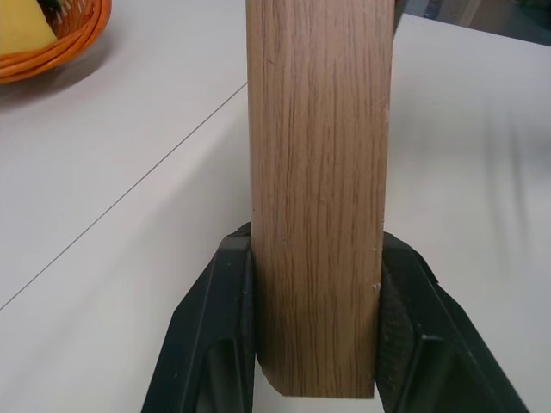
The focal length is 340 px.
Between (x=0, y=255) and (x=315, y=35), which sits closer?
(x=315, y=35)

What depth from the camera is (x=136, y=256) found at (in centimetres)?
20.6

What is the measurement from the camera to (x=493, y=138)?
315 millimetres

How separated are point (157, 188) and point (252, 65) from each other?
18.3 centimetres

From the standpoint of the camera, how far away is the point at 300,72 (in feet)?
0.234

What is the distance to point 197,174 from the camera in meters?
0.253

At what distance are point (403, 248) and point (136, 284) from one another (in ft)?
0.533

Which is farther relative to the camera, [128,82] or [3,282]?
[128,82]

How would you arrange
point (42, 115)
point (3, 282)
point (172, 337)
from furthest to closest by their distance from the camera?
point (42, 115) > point (3, 282) > point (172, 337)

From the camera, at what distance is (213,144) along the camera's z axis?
275 mm

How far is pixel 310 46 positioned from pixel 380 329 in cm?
6.2

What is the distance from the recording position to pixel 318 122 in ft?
0.234

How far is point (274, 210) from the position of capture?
74 mm

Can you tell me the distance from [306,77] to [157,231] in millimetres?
174

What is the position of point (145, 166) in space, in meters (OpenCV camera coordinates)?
(-0.096, -0.031, 0.251)

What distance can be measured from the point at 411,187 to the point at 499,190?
0.076 m

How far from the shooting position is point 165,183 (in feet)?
0.799

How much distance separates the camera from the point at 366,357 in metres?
0.075

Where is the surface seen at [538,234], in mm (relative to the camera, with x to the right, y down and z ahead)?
(194, 19, 247)

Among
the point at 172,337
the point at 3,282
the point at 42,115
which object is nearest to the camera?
the point at 172,337

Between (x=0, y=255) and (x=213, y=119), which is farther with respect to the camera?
(x=213, y=119)

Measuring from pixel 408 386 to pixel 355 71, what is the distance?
6.3 cm

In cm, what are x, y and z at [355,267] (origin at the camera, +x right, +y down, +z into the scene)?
(1.7, 1.2, 7.2)
